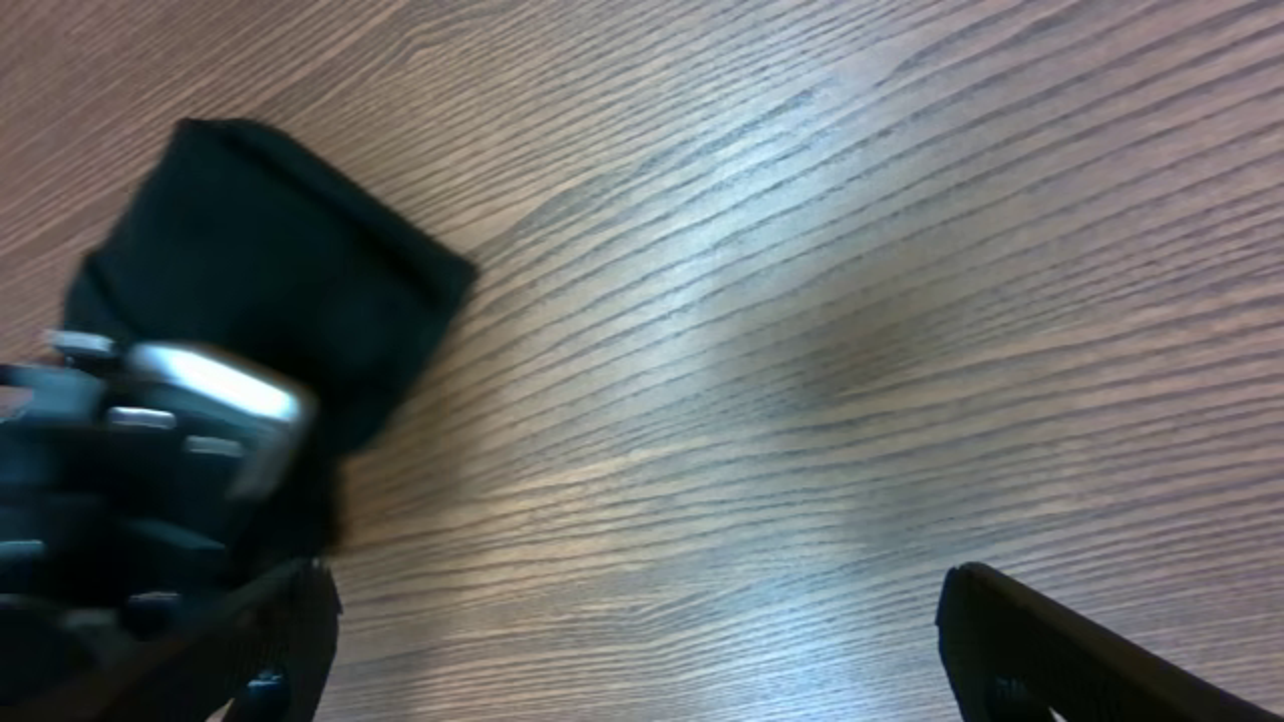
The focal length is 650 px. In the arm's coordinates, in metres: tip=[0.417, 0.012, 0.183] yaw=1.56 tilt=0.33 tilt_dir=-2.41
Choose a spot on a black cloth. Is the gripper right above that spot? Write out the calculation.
Black cloth: at (255, 261)
Going straight down, the gripper lands at: (739, 359)
Error right in the picture ≈ -0.226 m
Error up in the picture ≈ 0.041 m
Picture right, in the arm's axes = (cos(yaw), sin(yaw)) = (cos(1.56), sin(1.56)) = (0.011, 1.000)
Picture up, in the arm's axes = (-sin(yaw), cos(yaw)) = (-1.000, 0.011)
Move = error right * picture right + error up * picture up = -0.226 * (0.011, 1.000) + 0.041 * (-1.000, 0.011) = (-0.043, -0.226) m
Goal = tip + move = (0.417, 0.012) + (-0.043, -0.226) = (0.374, -0.214) m
Distance to move = sqrt((-0.043)^2 + (-0.226)^2) = 0.230 m
Lined up (within 0.02 m)? 0.230 >= 0.02, so no
